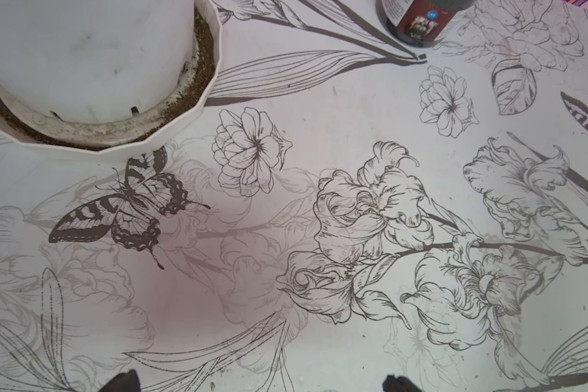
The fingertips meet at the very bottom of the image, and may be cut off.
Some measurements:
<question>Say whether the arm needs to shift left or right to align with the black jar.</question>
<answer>right</answer>
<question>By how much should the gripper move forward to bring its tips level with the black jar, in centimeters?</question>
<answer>21.0</answer>
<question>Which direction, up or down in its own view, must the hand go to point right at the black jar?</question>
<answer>up</answer>
